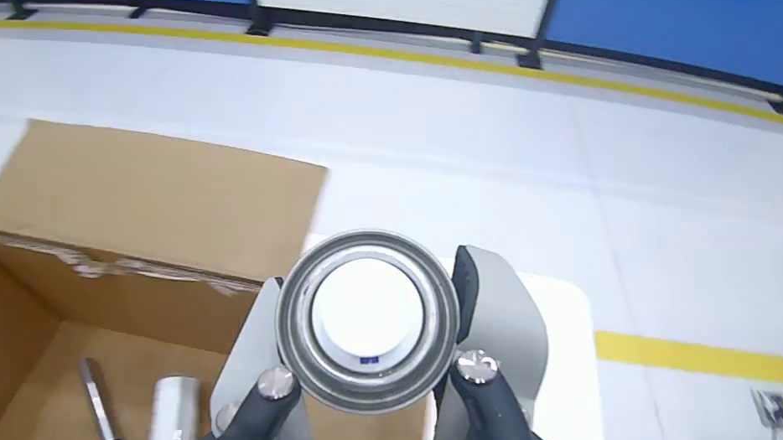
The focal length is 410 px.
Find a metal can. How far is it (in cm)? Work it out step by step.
Position in the image: (370, 323)
Opposite edges: (367, 230), (367, 412)
Size in the image = 412 − 230 = 182 px
Real size ≈ 4.4 cm
Distance = focal length × real size / size in the image = 410 × 4.4 / 182 = 9.9 cm
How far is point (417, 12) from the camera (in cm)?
206.8
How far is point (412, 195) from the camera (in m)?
1.47
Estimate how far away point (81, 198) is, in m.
0.33
